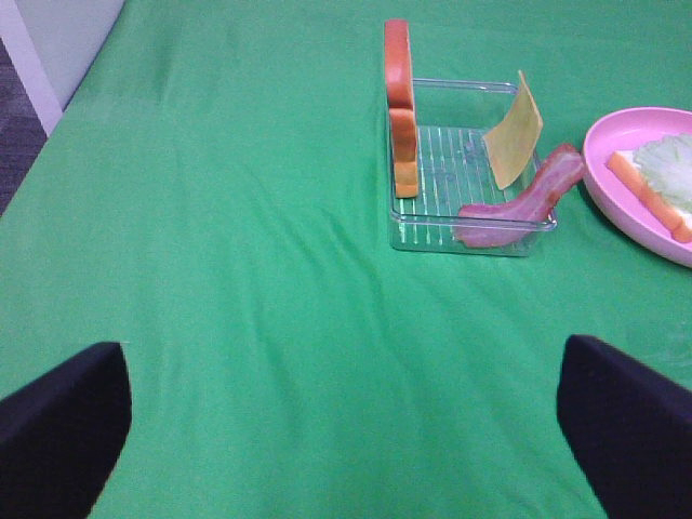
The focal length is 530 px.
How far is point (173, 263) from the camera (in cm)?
44.2
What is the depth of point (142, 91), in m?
0.589
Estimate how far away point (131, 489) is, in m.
0.330
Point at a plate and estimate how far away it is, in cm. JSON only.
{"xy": [628, 129], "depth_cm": 56.3}
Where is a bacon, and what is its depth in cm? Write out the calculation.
Position in the image: (563, 168)
Edges: (463, 240), (584, 164)
Apparent span = √((584 − 463)² + (240 − 164)²) = 143 px
True span ≈ 11.1 cm
Depth = focal length × true span ÷ apparent span = 530 × 11.1 ÷ 143 = 41.1 cm
